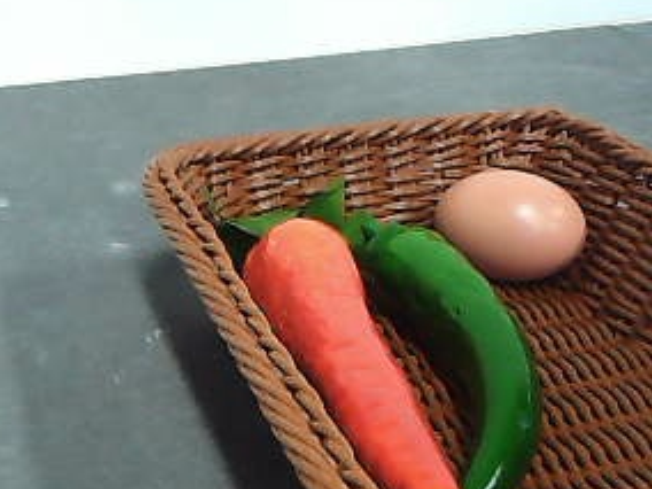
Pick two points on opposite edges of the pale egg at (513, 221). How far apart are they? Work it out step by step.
Real size: about 5.4 cm
Edge pixels: (466, 177), (563, 268)
Apparent size = sqrt((563 - 466)^2 + (268 - 177)^2) = 133 px
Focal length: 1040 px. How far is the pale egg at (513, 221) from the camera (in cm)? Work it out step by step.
Distance = focal length * real size / apparent size = 1040 * 5.4 / 133 = 42.2 cm
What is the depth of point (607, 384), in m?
0.365
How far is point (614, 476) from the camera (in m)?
0.322
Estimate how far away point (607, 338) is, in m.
0.392
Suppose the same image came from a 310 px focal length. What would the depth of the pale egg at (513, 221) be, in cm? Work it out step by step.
Distance = focal length * real size / apparent size = 310 * 5.4 / 133 = 12.6 cm
